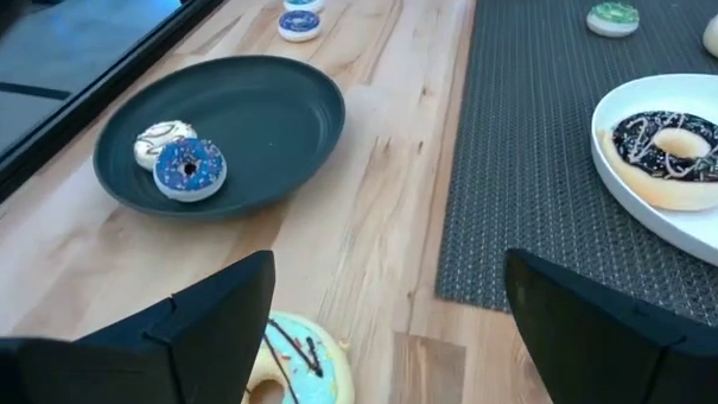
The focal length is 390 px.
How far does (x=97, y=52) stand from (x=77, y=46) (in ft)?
0.543

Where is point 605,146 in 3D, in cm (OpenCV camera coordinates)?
(17.1, -3.8, 26.5)

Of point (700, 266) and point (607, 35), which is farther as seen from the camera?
point (607, 35)

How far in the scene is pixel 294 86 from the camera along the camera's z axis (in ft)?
1.143

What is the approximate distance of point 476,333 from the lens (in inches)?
8.22

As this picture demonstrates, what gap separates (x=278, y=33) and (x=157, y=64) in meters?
0.140

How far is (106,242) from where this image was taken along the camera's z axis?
26.3 cm

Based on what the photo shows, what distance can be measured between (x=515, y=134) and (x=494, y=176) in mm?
54

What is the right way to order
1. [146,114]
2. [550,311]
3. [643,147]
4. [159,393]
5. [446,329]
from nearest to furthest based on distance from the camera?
[159,393] → [550,311] → [446,329] → [643,147] → [146,114]

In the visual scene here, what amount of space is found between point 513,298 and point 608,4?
1.537 ft

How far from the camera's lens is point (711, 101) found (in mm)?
312

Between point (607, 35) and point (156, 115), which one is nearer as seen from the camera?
point (156, 115)

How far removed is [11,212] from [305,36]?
1.039 ft

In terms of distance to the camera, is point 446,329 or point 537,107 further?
point 537,107

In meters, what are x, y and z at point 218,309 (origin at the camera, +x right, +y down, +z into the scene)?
(-0.027, 0.021, 0.074)

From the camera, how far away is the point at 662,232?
23.3 centimetres

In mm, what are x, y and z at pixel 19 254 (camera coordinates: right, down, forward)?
(-233, 36, 259)

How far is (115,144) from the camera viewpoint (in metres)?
0.301

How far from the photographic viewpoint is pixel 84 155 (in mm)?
325

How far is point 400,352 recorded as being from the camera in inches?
8.04

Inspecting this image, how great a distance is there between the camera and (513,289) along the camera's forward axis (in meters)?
0.101

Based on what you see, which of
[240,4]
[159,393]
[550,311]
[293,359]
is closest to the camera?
[159,393]

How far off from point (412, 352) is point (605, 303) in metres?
0.148
